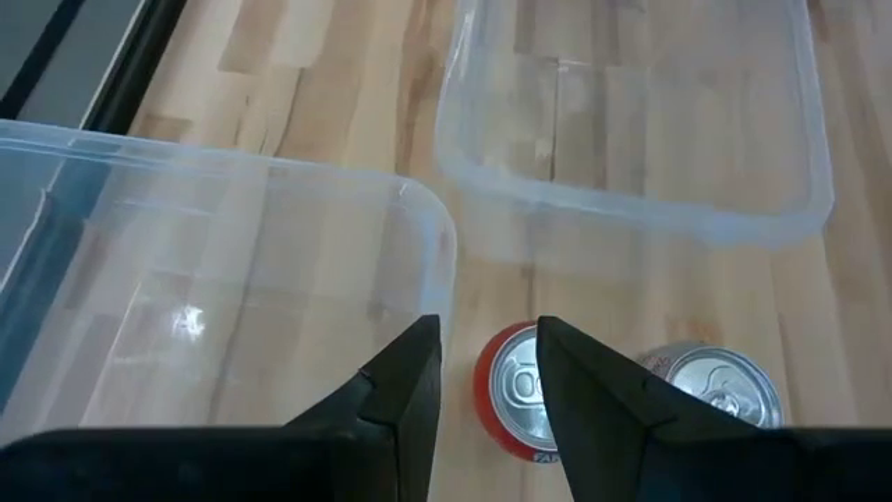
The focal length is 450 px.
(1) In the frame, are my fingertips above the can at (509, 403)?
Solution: Yes.
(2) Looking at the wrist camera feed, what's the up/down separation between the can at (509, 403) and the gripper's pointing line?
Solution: It's 7.1 centimetres down.
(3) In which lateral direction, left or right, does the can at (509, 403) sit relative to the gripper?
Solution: Right, judging by the image.
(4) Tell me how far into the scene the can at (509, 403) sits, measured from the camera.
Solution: Its depth is about 19.5 centimetres.
